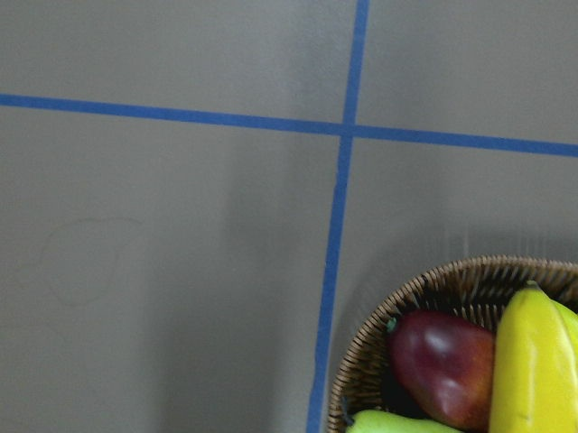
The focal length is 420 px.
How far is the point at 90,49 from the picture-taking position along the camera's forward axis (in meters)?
0.35

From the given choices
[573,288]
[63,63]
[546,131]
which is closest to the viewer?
[573,288]

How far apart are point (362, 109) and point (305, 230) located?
0.11m

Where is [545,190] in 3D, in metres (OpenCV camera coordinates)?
(0.198, -0.019, 0.322)

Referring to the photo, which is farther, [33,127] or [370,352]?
[33,127]

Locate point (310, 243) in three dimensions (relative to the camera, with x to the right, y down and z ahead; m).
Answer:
(0.016, 0.022, 0.327)

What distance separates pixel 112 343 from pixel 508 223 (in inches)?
12.66

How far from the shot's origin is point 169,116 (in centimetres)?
34.2

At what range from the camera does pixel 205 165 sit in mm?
336

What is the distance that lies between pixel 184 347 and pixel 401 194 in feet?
0.68

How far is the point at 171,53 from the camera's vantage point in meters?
0.35

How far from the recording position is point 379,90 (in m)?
0.34

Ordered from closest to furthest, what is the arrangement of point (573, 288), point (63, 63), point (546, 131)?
1. point (573, 288)
2. point (546, 131)
3. point (63, 63)

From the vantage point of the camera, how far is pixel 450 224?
1.060ft

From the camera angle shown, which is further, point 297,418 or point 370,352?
point 297,418

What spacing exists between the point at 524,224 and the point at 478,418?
151 mm

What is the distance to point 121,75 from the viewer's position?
1.137 ft

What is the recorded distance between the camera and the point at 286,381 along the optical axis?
318 millimetres

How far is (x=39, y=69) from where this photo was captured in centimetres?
35.1

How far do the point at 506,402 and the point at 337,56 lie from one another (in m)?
0.27

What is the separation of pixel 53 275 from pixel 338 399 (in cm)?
24.0

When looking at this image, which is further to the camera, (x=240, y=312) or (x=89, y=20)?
(x=89, y=20)

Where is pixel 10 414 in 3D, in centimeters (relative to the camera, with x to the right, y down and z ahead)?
(-21.8, 15.6, 32.4)
